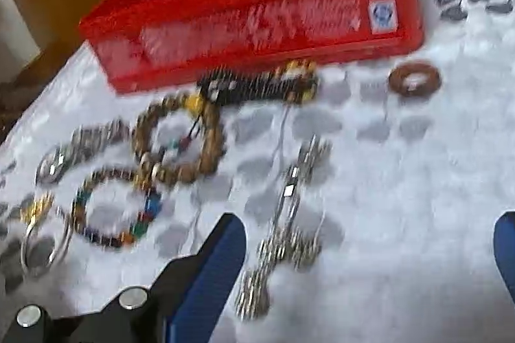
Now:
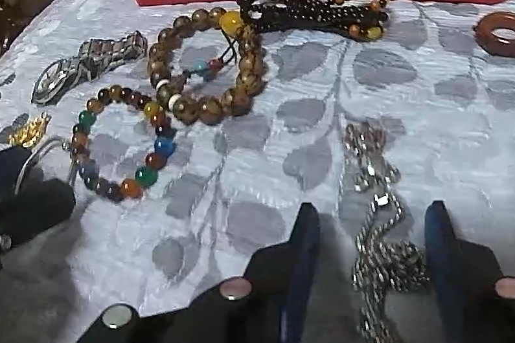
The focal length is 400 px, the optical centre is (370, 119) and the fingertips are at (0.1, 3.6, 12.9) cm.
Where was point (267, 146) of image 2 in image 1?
[231, 197]
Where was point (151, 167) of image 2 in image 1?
[141, 223]
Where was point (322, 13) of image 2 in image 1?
[265, 86]
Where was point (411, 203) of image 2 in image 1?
[340, 224]
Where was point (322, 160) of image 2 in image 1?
[272, 202]
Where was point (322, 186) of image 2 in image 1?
[273, 221]
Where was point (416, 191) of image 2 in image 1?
[344, 214]
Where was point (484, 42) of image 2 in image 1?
[396, 90]
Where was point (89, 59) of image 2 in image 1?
[81, 145]
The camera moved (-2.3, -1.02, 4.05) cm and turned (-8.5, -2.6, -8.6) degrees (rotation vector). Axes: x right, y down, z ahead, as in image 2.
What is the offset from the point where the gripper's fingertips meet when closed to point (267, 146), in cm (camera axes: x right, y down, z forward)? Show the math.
In image 1: (231, 197)
Lens distortion: too large to triangulate
Estimated depth ≈ 15.0 cm
Right of the camera = (x - centre x) · depth / focal length = (267 - 370) · 15.0 / 400 = -3.9 cm
Down from the camera = (y - centre y) · depth / focal length = (146 - 119) · 15.0 / 400 = 1.0 cm
Offset = (right, down, depth) - fingertips = (-3.9, 1.0, 15.0) - (0.1, 3.6, 12.9) = (-4.0, -2.6, 2.1) cm
Between the fingers? no
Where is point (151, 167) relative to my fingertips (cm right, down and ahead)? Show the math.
In image 1: (141, 223)
Lens distortion: too large to triangulate
Estimated depth ≈ 14.5 cm
Right of the camera ≈ -9.0 cm
Down from the camera ≈ 2.0 cm
Offset = (right, down, depth) - fingertips = (-9.0, 2.0, 14.5) - (0.1, 3.6, 12.9) = (-9.1, -1.6, 1.6) cm
Between the fingers? no
